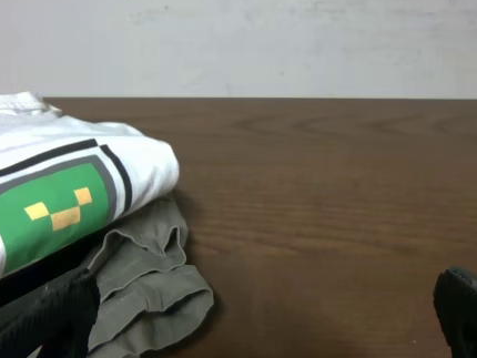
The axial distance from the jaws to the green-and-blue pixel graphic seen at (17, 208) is 3.0in.
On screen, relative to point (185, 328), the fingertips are higher.
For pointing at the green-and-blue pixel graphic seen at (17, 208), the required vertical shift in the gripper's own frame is down.
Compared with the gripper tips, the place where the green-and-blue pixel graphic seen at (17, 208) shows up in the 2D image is higher.
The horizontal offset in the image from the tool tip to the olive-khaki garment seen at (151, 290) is 2.8in to the left.
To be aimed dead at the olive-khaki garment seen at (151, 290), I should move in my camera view down.
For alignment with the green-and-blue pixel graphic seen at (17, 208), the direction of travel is left.
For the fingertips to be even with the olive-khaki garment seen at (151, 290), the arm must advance 3.6in.
